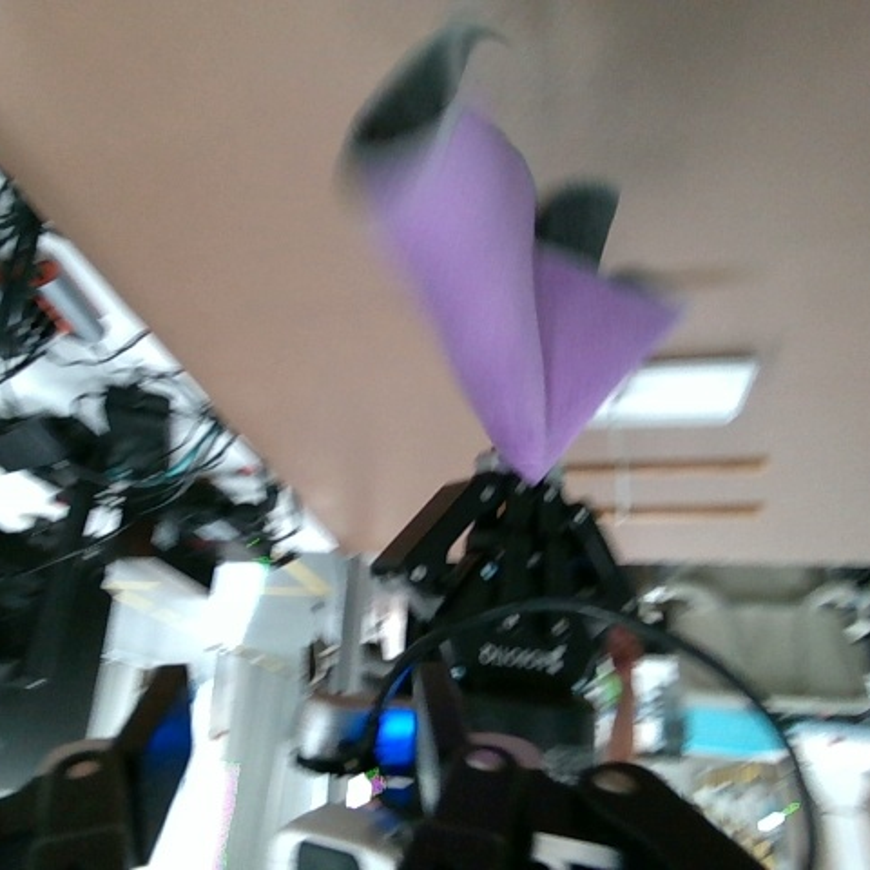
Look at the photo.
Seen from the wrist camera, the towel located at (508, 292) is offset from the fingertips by three inches to the right.
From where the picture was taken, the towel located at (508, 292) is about eleven inches away.
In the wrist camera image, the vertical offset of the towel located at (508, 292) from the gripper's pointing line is four inches up.
